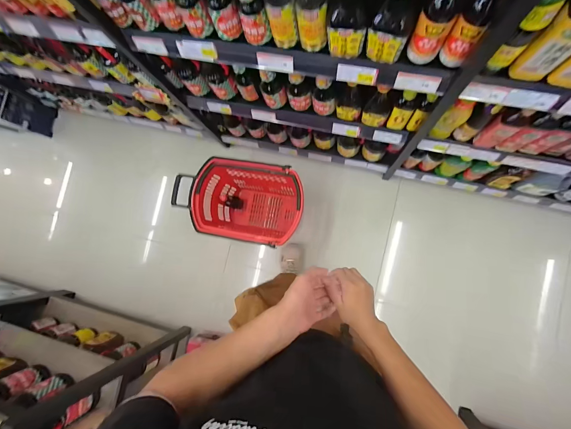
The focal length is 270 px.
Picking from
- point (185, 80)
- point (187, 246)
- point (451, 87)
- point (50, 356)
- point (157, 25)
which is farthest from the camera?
point (187, 246)

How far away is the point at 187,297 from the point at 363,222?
170.9 cm

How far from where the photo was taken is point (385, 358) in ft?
1.50

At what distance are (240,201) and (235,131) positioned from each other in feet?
1.14

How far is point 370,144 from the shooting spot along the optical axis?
1.15 m

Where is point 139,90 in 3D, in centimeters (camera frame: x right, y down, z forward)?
(-57.1, -48.3, 109.6)

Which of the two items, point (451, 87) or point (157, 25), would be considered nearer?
point (451, 87)

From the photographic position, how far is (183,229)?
2315 mm

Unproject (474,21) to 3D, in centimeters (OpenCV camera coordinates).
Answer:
(33.6, -34.0, 49.2)

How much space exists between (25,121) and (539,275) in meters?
3.46

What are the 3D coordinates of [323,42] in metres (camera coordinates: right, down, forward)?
(0.086, -0.385, 0.627)

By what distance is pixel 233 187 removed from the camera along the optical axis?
141.3cm

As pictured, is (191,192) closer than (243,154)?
Yes

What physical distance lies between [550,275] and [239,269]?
7.861 ft

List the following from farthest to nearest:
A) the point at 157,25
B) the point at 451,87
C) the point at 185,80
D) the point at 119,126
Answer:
the point at 119,126, the point at 185,80, the point at 157,25, the point at 451,87

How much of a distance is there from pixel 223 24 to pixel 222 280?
2080mm

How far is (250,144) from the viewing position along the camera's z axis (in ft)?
4.66

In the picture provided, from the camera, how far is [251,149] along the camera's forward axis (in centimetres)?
145.8

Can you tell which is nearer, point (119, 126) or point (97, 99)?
point (97, 99)

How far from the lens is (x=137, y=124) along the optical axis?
156.6cm

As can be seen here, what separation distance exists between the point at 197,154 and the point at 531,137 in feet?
5.00

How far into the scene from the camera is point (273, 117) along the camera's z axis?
103.6cm

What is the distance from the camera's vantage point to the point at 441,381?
7.065ft
